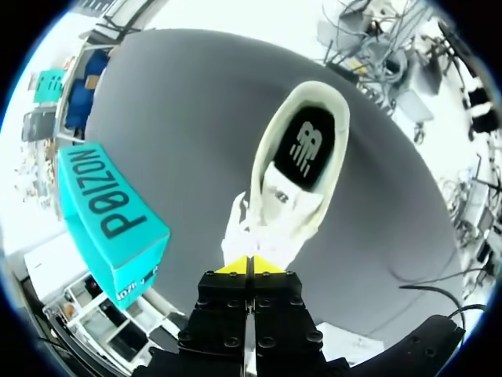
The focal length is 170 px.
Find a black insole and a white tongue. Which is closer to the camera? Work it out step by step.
Black insole: at (307, 143), depth ≈ 16.8 cm
White tongue: at (285, 202), depth ≈ 12.9 cm
Compare the depths: 12.9 < 16.8
Answer: white tongue
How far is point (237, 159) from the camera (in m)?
0.240
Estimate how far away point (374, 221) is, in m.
0.205
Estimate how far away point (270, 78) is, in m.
0.199
